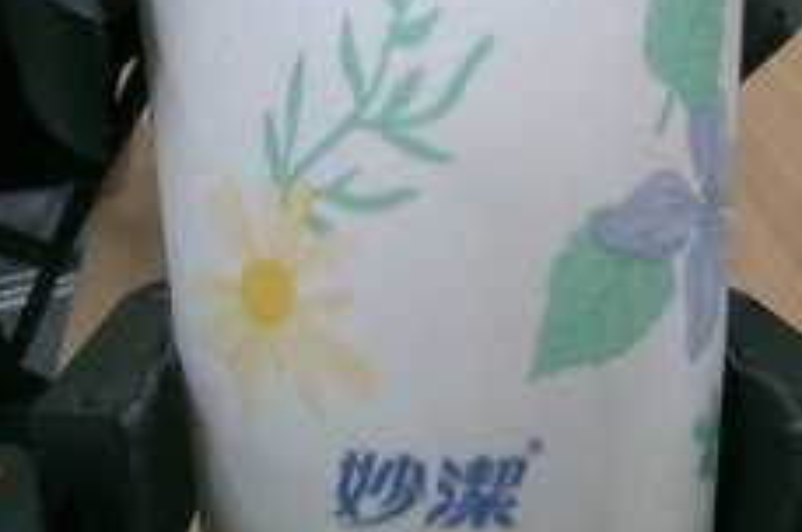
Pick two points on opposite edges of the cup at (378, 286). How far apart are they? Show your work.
True size ≈ 5.2 cm
Endpoints: (173, 286), (726, 286)
Size in the image = 726 - 173 = 553 px
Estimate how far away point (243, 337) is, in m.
0.069
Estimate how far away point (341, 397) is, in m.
0.066
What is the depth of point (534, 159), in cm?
6.0
